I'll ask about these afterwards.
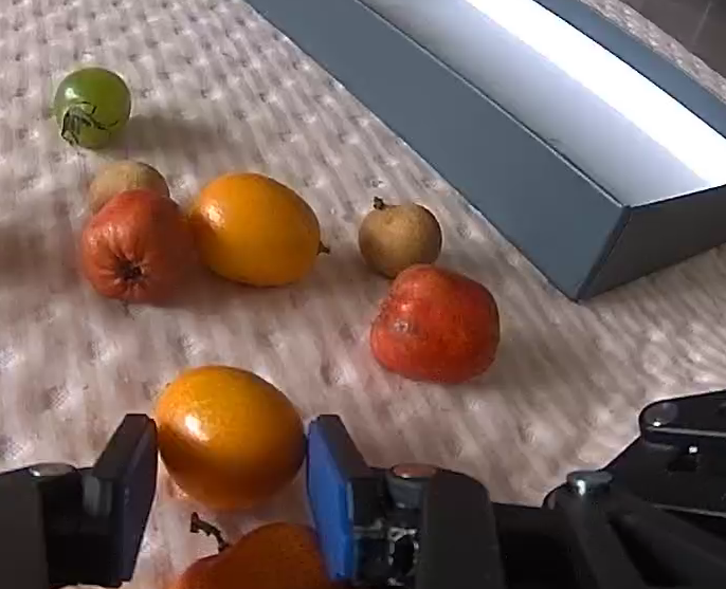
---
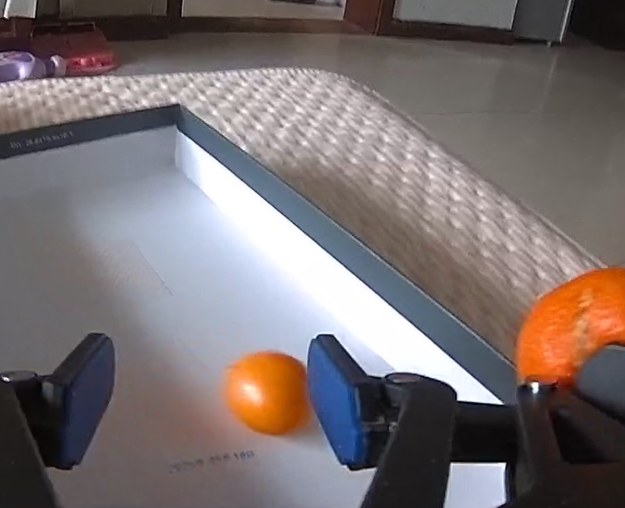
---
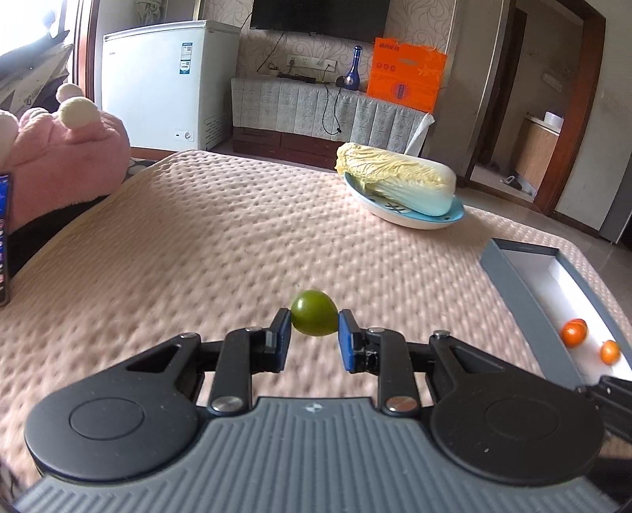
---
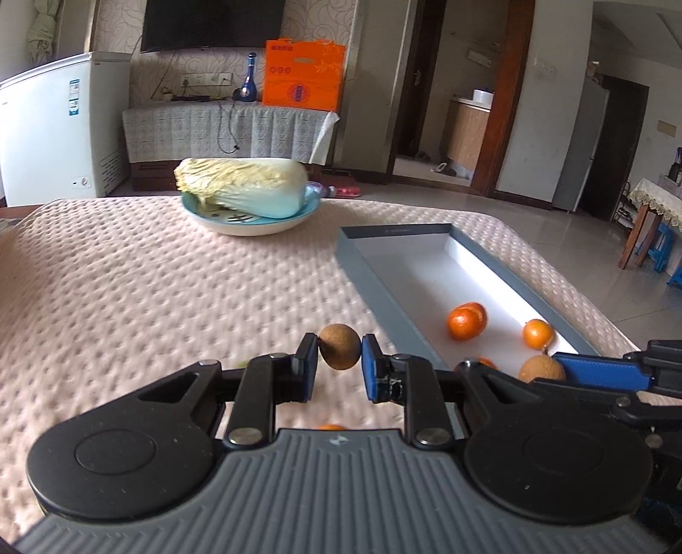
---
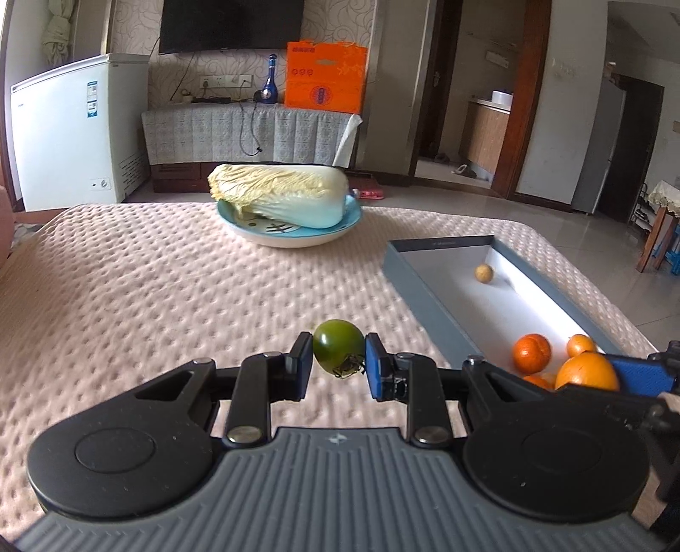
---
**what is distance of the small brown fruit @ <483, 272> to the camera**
366 mm

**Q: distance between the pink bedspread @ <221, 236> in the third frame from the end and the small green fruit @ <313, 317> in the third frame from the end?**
211 mm

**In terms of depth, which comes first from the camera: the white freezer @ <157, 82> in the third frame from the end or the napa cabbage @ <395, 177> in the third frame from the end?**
the napa cabbage

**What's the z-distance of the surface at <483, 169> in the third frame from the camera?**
2699 mm

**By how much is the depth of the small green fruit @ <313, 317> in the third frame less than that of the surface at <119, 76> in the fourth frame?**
1132 mm

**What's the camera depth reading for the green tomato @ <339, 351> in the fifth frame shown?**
142 mm

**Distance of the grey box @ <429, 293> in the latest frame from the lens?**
279 mm

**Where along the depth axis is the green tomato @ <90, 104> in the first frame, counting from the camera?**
251 mm

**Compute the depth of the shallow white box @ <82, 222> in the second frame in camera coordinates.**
315 mm

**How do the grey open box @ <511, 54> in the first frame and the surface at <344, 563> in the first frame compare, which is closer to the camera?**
the surface at <344, 563> in the first frame

